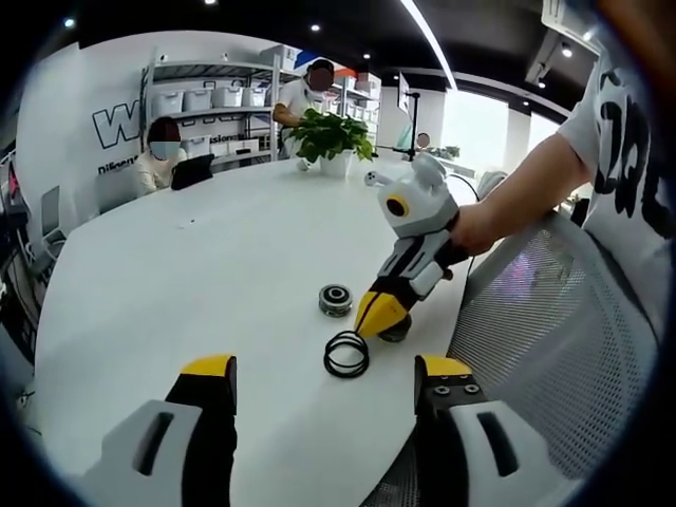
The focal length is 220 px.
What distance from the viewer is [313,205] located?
0.60 metres

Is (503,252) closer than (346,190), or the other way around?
(503,252)

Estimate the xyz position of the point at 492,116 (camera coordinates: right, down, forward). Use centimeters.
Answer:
(361.0, -318.1, 336.9)

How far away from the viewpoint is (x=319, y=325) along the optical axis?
0.25m

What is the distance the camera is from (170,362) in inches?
7.00

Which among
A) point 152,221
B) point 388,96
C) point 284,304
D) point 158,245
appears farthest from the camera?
point 388,96

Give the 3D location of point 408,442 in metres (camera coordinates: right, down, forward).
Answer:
(0.064, 0.161, 0.136)

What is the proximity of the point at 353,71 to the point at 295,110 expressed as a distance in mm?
3602

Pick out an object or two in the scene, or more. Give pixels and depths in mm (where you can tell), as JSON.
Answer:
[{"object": "wheel", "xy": [336, 298], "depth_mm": 267}, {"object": "rings", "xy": [348, 354]}, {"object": "mesh chair", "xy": [548, 317]}]

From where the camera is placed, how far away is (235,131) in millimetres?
2421

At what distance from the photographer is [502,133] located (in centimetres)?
340.1

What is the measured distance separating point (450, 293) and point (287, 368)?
0.852 ft

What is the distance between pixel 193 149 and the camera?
174.8cm

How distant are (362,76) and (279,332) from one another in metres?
5.25

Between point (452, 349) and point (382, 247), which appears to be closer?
point (452, 349)

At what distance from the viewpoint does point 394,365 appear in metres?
0.21

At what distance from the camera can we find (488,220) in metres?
0.22

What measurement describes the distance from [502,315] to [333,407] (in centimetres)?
23.7
